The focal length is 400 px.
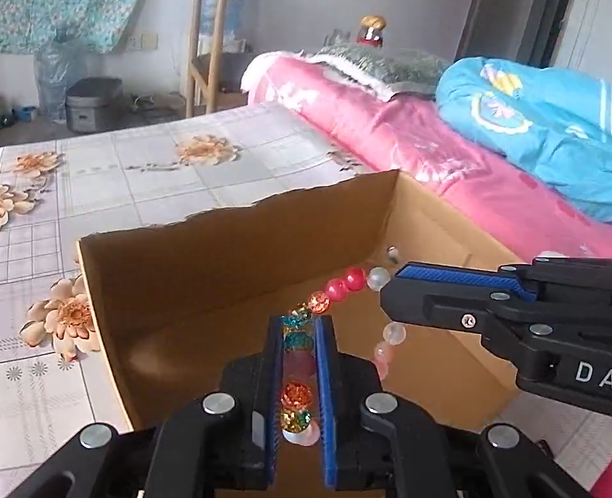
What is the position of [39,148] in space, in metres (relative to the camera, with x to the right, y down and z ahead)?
(-0.435, -0.159, 0.523)

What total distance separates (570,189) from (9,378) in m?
0.859

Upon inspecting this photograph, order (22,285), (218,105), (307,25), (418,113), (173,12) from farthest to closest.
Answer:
1. (307,25)
2. (173,12)
3. (218,105)
4. (418,113)
5. (22,285)

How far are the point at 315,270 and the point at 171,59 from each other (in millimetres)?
1926

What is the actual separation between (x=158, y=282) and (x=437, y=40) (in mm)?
2790

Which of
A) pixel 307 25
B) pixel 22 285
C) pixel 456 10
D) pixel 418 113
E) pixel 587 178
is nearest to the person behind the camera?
pixel 22 285

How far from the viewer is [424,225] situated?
0.371 metres

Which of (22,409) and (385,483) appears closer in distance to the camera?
(385,483)

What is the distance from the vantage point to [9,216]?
0.386 metres

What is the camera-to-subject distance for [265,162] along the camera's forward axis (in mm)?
581

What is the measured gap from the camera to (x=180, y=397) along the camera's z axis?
0.897ft

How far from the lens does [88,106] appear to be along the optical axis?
140.7 centimetres

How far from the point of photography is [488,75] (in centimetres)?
81.5

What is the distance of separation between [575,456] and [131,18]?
86.72 inches

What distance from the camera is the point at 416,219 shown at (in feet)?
1.245

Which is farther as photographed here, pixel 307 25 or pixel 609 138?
pixel 307 25

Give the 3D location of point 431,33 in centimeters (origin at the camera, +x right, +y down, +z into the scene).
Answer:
(87.4, -147.9, 234.9)

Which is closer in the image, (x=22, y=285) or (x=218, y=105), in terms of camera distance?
(x=22, y=285)

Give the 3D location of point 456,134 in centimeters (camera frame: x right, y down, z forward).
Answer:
(31.0, -23.3, 74.8)

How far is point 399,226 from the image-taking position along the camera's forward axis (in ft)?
1.313

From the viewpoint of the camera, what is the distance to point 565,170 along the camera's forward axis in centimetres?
61.7

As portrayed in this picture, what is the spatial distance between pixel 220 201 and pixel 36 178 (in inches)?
10.88

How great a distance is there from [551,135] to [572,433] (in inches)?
21.64
